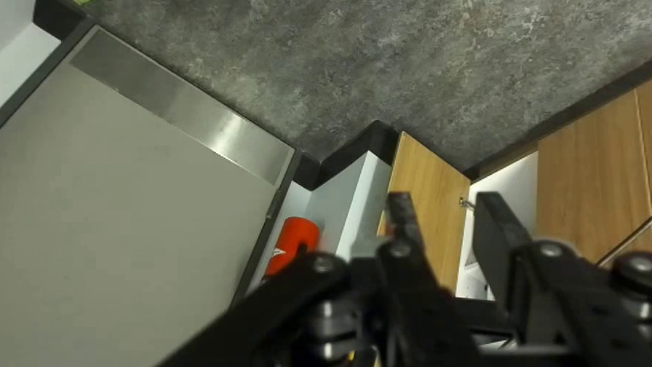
**From the camera's viewpoint, is the grey door @ (151, 245) closer in than point (545, 299)? Answer yes or no.**
no

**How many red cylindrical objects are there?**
Just one.

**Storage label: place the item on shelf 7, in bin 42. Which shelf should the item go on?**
Shelf 7.

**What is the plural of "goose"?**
Geese.

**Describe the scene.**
A tilted view shows a dark, mottled grey floor beside low cabinets, with a large grey panel on the left and wood-look panels on the right. A wooden door stands open near the middle, and a red cylindrical object sits in the gap beside the grey panel. The black jaws of a gripper are blurred in the foreground.

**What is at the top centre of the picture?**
It is a mottled dark grey floor.

